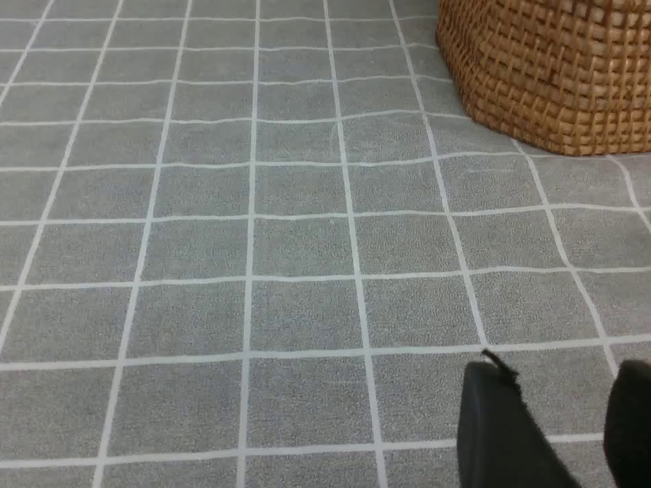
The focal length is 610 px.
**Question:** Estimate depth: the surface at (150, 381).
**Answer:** 22.3 centimeters

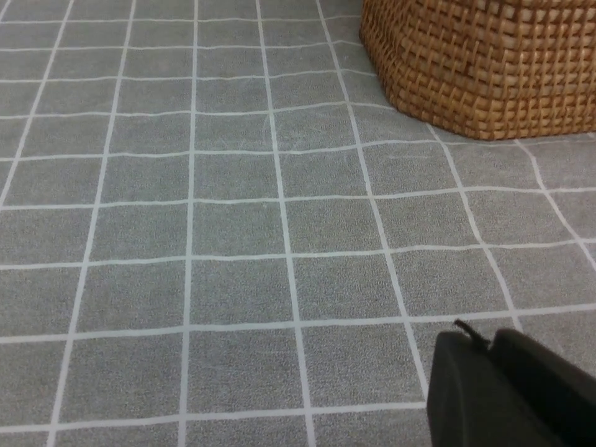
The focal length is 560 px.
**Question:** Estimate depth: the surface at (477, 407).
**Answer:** 8.6 centimeters

